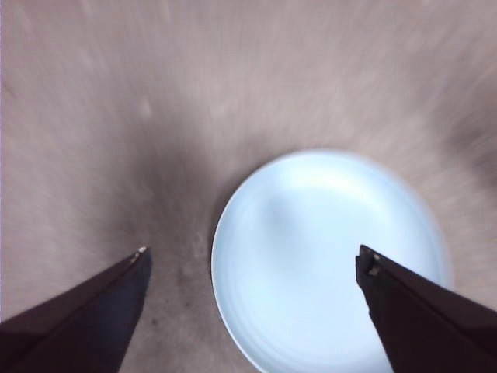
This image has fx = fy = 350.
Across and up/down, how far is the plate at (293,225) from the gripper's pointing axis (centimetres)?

right by 3.6cm, then down by 7.5cm

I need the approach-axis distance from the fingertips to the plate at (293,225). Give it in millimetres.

175mm

